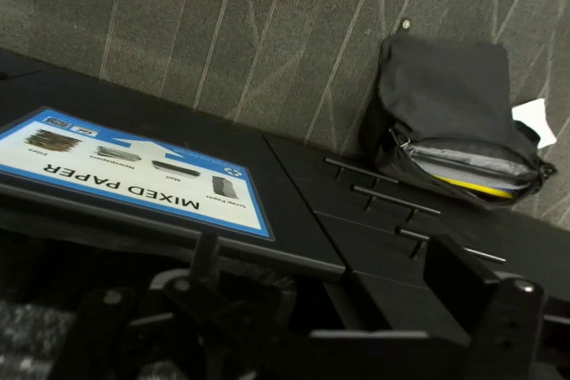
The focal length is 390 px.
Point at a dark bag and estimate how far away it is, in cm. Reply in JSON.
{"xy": [444, 95], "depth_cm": 95.1}
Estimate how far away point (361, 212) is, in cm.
55.3
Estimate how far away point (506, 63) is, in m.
1.001
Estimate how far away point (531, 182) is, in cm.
89.2
